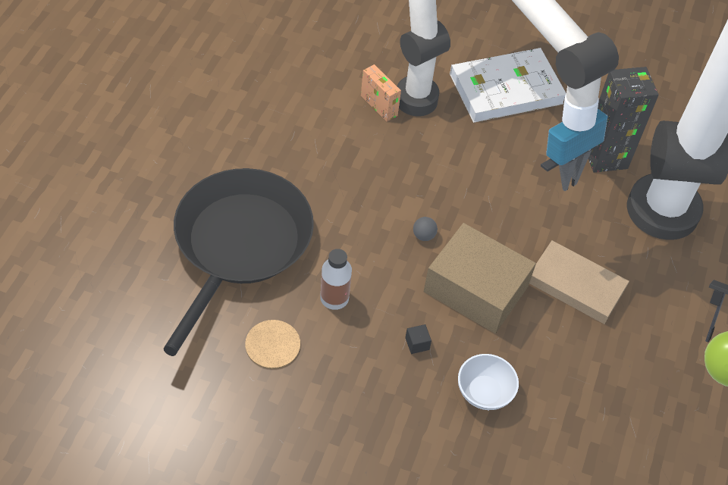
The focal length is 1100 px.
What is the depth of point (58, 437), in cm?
169.0
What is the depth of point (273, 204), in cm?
196.8
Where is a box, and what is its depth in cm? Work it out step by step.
Location: (381, 92)
Edges: (362, 75), (397, 109)
Apparent size = √((397 - 362)² + (109 - 75)²) = 49 px
Actual size ≈ 9.4 cm
Distance from the camera = focal length · actual size / apparent size = 1100 · 9.4 / 49 = 211.0 cm
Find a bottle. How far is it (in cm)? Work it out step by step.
Location: (336, 280)
Edges: (322, 278), (350, 280)
Apparent size = √((350 - 322)² + (280 - 278)²) = 28 px
Actual size ≈ 4.7 cm
Distance from the camera = focal length · actual size / apparent size = 1100 · 4.7 / 28 = 184.6 cm
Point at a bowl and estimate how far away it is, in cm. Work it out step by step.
Location: (487, 381)
Edges: (458, 381), (518, 381)
Apparent size = 518 - 458 = 60 px
Actual size ≈ 9.6 cm
Distance from the camera = focal length · actual size / apparent size = 1100 · 9.6 / 60 = 176.0 cm
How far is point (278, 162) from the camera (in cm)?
202.9
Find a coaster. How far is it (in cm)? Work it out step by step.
Location: (272, 344)
Edges: (245, 344), (299, 344)
Apparent size = 299 - 245 = 54 px
Actual size ≈ 8.9 cm
Distance from the camera = focal length · actual size / apparent size = 1100 · 8.9 / 54 = 181.3 cm
